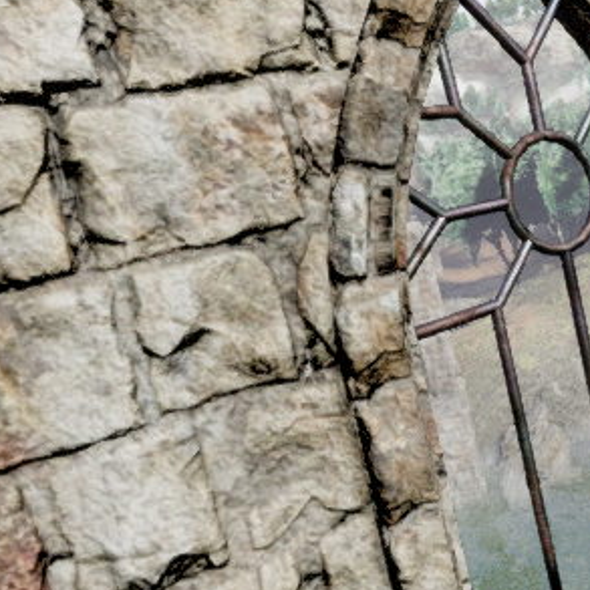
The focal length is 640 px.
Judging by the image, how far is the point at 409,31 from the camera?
1.90m

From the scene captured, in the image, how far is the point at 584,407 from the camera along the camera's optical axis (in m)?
24.7

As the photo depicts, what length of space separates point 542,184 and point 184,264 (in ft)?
127

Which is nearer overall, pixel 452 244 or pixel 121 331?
pixel 121 331

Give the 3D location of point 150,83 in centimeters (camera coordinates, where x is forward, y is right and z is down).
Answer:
(170, -35, -54)

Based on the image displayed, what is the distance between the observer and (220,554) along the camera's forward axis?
173 centimetres

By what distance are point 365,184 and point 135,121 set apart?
0.62 meters

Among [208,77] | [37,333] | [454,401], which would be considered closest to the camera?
[37,333]

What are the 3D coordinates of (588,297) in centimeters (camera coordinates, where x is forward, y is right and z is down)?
(3128, 1518, 11)

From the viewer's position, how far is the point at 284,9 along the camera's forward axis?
1.80 meters

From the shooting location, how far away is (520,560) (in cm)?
1853

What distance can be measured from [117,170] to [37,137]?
0.19 meters

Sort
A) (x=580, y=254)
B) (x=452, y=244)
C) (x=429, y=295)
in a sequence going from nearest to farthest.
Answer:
(x=429, y=295) < (x=580, y=254) < (x=452, y=244)

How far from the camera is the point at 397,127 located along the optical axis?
187 cm

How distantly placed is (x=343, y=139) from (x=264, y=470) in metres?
0.92

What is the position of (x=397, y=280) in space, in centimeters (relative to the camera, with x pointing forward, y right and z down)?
(193, 32, -4)

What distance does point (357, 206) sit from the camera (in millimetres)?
1789

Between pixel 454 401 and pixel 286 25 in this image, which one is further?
pixel 454 401

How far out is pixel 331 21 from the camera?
184 cm

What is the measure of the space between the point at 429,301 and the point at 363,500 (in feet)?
80.0

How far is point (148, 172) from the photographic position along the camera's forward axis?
1.69 metres

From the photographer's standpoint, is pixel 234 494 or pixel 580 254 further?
pixel 580 254

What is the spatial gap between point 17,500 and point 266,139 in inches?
41.8
